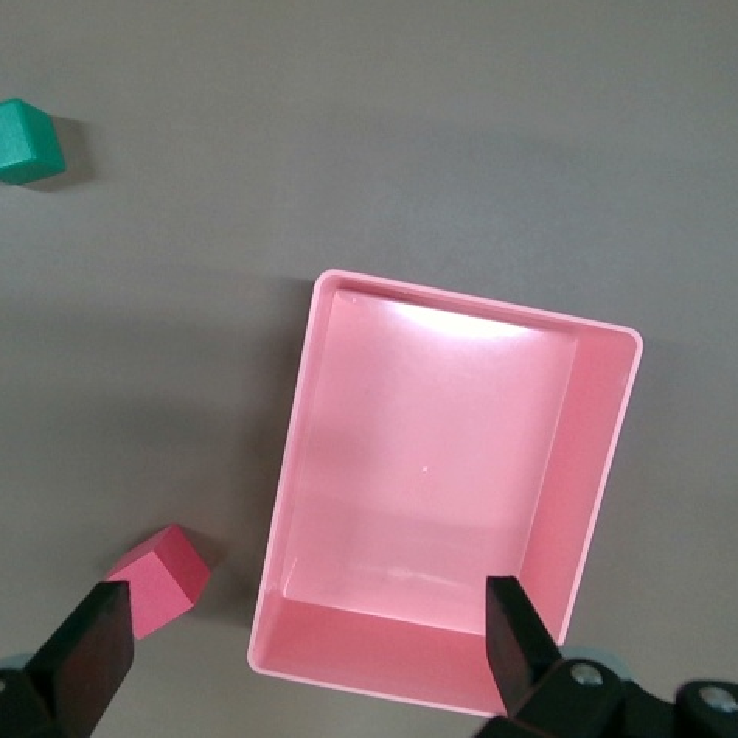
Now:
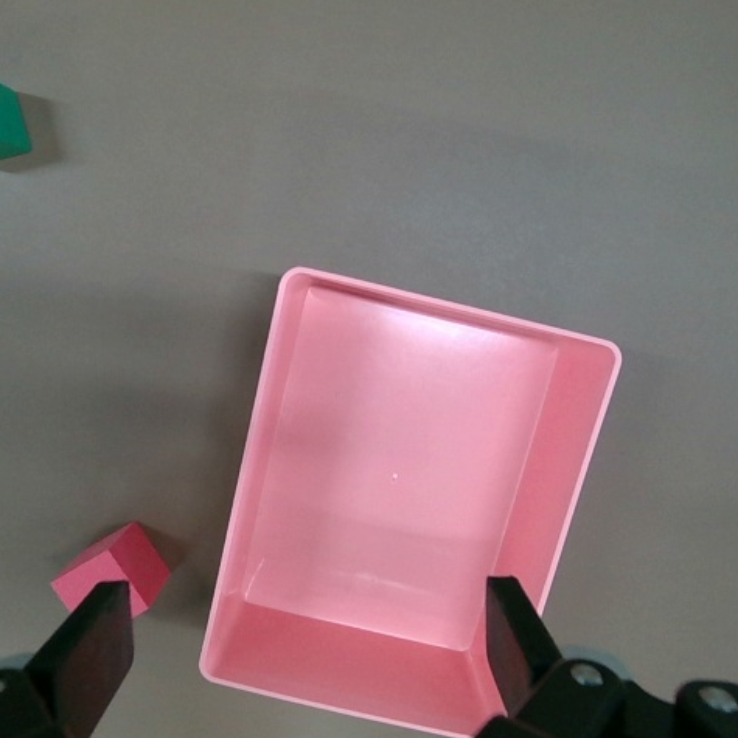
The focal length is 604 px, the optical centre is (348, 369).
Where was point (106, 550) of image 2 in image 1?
[150, 552]
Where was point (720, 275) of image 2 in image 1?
[730, 263]
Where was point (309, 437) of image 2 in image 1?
[341, 434]
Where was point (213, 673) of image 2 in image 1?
[261, 665]
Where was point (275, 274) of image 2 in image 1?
[304, 278]
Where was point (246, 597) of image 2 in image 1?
[284, 593]
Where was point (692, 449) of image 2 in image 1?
[711, 432]
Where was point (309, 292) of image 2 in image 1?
[337, 295]
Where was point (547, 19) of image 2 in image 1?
[555, 25]
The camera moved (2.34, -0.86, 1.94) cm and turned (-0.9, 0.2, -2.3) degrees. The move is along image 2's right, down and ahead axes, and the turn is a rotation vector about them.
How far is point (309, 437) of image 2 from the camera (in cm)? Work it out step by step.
In image 1: (341, 434)
Lens distortion: small
With the camera's turn undone = (341, 434) rotated by (0.9, -0.2, 2.3) degrees = (336, 424)
Disparity in x = 336 - 309 = 27 px
Pixels from centre = 336 - 348 = -12 px
Depth = (focal length * move right - pixels from centre * move ahead) / disparity = (604 * 2.34 - (-12) * 1.94) / 27 = (1413.36 - (-23.28)) / 27 = 1436.64 / 27 = 53.2 cm
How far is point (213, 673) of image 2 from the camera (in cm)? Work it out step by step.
In image 1: (261, 665)
Lens distortion: small
With the camera's turn undone = (261, 665) rotated by (0.9, -0.2, 2.3) degrees = (248, 650)
Disparity in x = 248 - 213 = 35 px
Pixels from centre = 248 - 348 = -100 px
Depth = (focal length * move right - pixels from centre * move ahead) / disparity = (604 * 2.34 - (-100) * 1.94) / 35 = (1413.36 - (-194)) / 35 = 1607.36 / 35 = 45.9 cm
